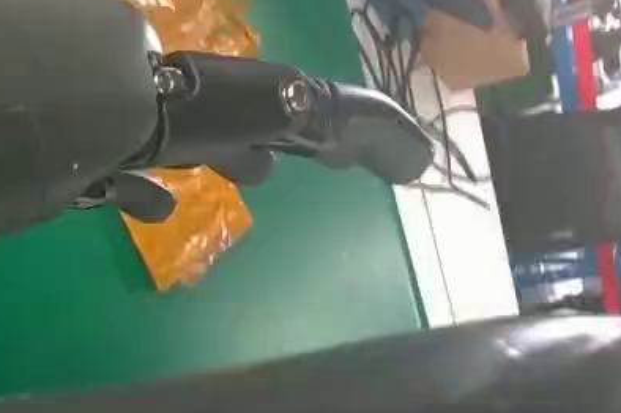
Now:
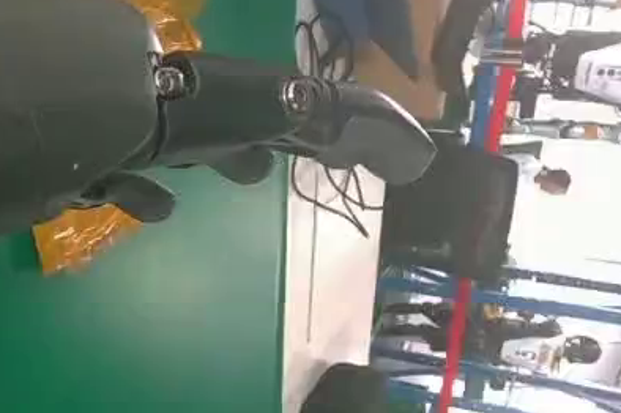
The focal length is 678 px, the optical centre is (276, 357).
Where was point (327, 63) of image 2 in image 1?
[392, 45]
